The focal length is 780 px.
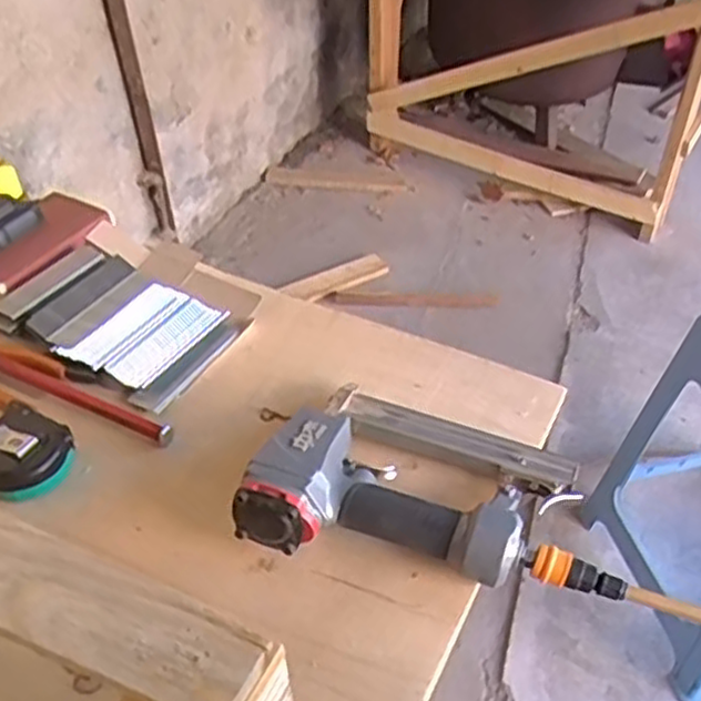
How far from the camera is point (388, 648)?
502 mm

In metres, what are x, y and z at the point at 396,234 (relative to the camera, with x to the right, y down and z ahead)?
(0.105, -0.240, 1.736)

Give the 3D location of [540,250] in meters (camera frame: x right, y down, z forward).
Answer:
(0.411, -0.210, 1.688)

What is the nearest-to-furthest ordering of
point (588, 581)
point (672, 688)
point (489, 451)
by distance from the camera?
point (588, 581) → point (489, 451) → point (672, 688)

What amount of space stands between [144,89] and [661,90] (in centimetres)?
103.9

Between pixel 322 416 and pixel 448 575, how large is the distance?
152mm

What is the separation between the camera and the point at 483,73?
1658 mm

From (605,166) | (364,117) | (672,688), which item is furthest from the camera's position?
(364,117)

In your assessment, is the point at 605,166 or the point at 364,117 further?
the point at 364,117

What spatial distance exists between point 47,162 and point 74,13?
0.227 m

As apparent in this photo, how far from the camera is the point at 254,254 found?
174.8cm

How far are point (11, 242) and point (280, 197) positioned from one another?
44.11 inches

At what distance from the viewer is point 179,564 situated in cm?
55.4

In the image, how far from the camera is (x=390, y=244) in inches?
67.54

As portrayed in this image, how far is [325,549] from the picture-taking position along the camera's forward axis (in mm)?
562

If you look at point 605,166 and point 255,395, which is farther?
point 605,166

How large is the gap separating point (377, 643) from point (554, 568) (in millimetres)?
131

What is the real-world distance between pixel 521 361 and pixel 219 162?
30.37 inches

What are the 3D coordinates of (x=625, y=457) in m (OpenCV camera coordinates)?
(0.411, 0.160, 1.125)

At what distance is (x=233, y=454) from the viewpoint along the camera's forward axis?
0.635 meters

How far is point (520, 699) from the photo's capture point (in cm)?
103.4

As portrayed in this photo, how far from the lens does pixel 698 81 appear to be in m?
1.399

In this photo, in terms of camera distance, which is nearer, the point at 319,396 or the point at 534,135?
the point at 319,396
